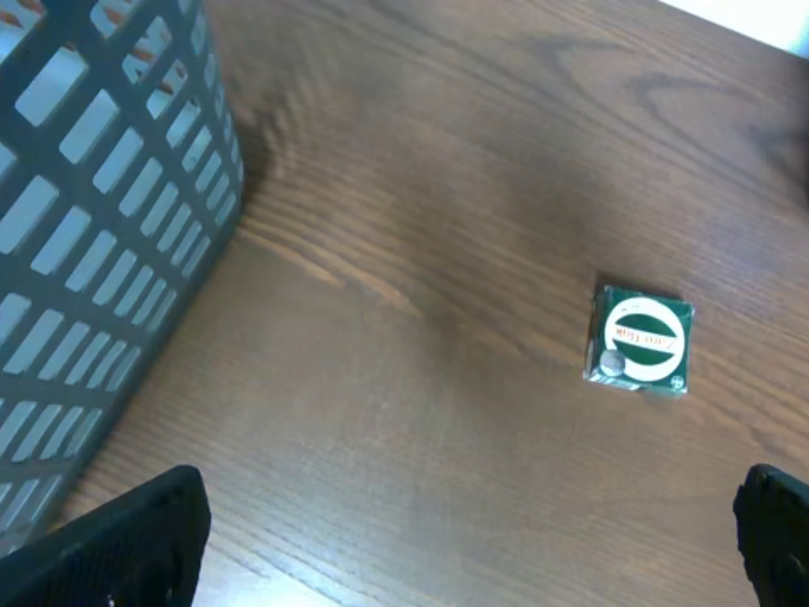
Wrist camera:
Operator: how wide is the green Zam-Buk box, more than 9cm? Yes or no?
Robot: no
